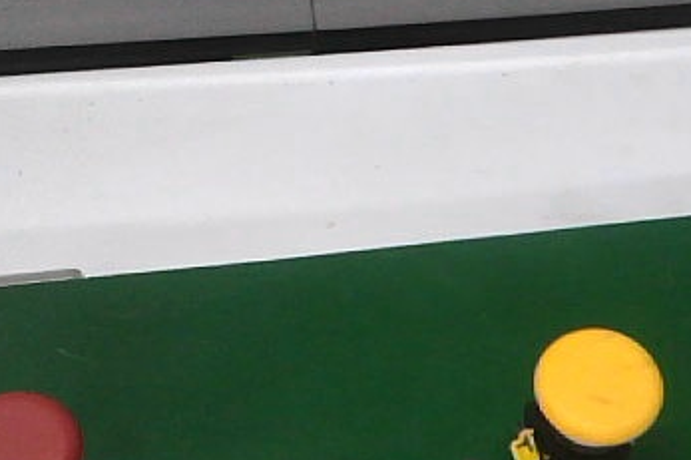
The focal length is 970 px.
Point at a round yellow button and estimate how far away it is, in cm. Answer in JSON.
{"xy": [598, 381], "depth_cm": 30.8}
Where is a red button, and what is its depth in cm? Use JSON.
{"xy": [8, 457], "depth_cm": 28.4}
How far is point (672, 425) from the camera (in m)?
0.358
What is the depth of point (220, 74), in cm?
52.9
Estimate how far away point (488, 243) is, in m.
0.396
